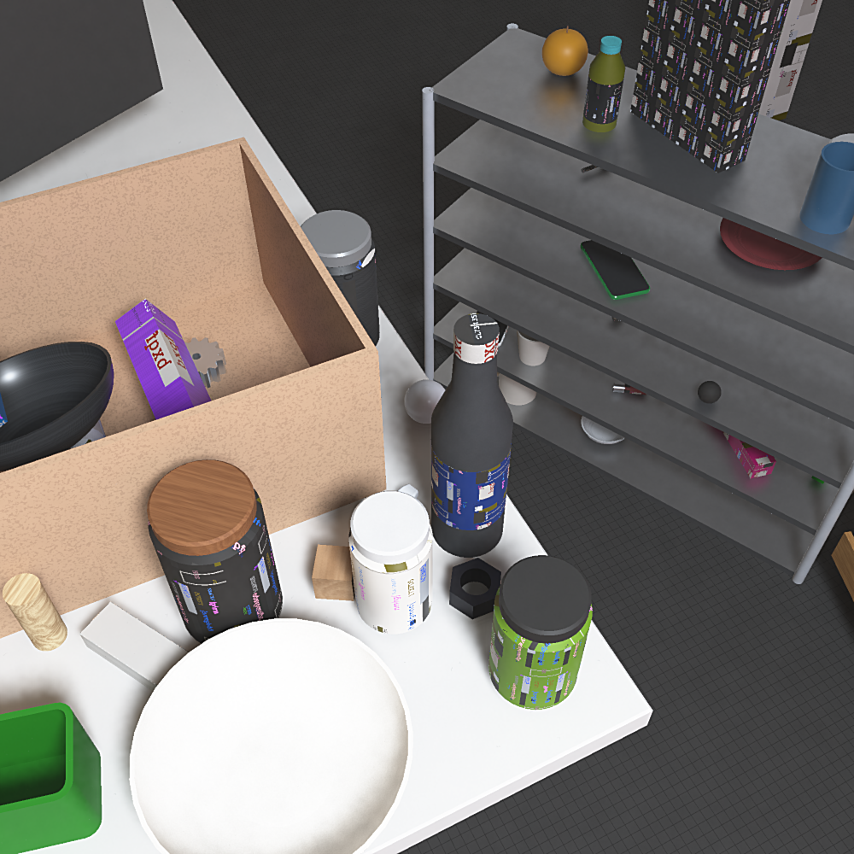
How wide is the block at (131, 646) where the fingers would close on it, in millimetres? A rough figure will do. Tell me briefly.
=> My estimate is 36 millimetres.
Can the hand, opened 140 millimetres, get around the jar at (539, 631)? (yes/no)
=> Yes.
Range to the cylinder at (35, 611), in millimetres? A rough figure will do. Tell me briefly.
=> Close to 722 millimetres.
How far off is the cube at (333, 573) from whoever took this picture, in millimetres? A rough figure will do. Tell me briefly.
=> 770 millimetres.
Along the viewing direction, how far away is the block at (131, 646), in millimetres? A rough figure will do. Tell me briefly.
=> Maybe 741 millimetres.
